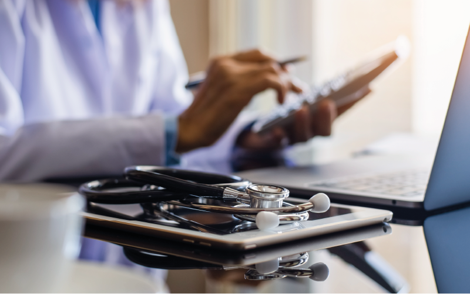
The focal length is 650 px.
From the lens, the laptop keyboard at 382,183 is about 27 inches away.
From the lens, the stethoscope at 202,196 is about 19 inches away.
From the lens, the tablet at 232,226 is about 18 inches away.
